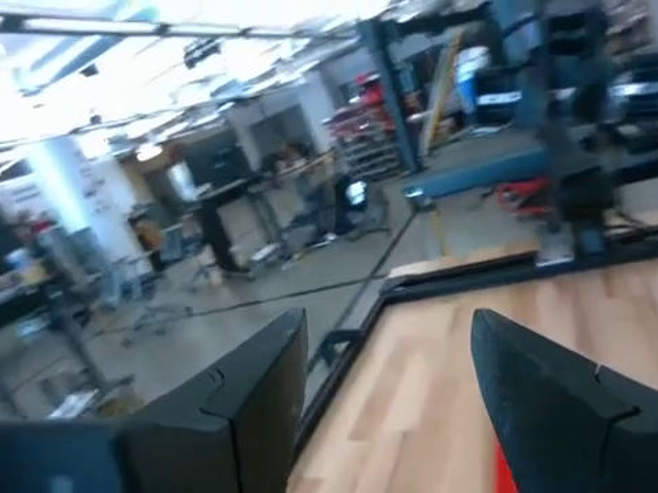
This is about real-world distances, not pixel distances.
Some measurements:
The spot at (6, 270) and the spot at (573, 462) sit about 3.560 meters from each other.
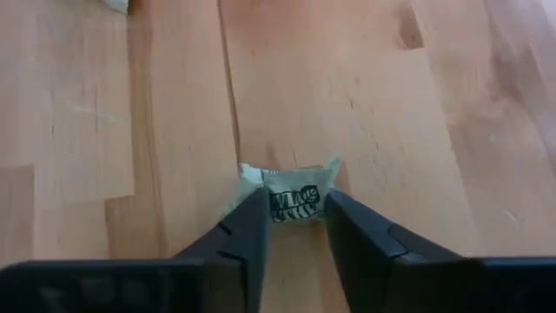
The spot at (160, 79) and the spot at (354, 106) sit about 0.083 meters from each other.
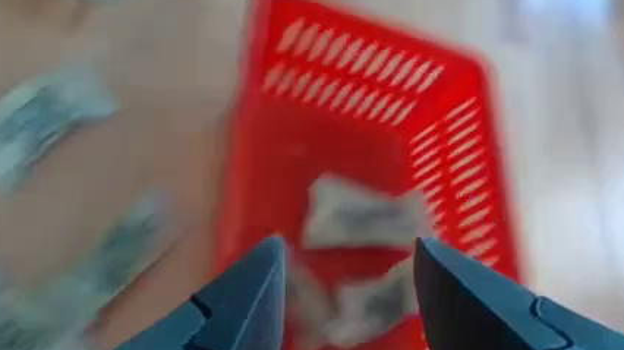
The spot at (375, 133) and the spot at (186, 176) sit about 0.098 meters from each other.
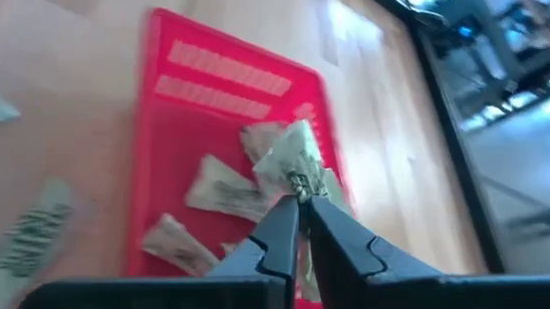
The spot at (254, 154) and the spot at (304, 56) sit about 0.145 meters from each other.
